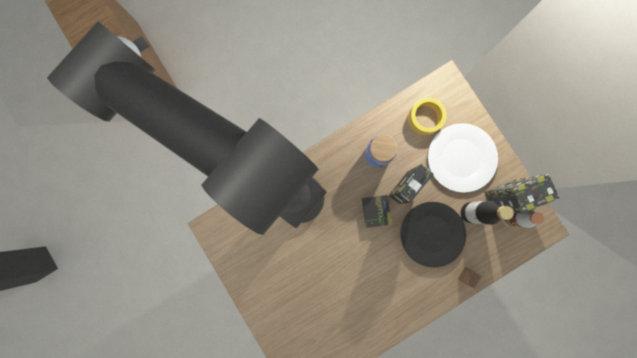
Quick one: depth of the bottle near (x=485, y=212)?

99.3 centimetres

Quick one: depth of the plate near (x=433, y=234)?

114.6 centimetres

Quick one: depth of the box near (x=525, y=193)?

97.5 centimetres

Quick one: depth of the spot at pixel (x=485, y=162)?

115.4 centimetres

Quick one: depth of the spot at pixel (x=272, y=235)?

116.0 centimetres

Quick one: depth of the spot at pixel (x=478, y=170)?

115.6 centimetres

how far away is the spot at pixel (x=169, y=155) from the camera in this shot

203.2 centimetres

How much distance separates the camera from the spot at pixel (x=90, y=25)?

165.1 centimetres

